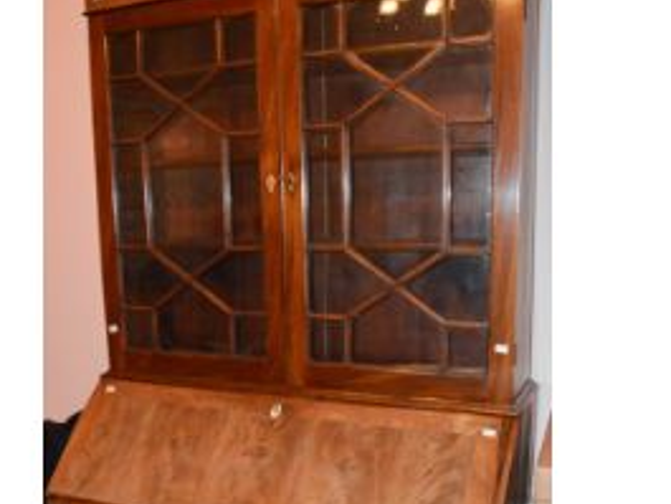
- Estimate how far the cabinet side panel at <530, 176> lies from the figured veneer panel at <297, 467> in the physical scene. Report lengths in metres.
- ~0.87m.
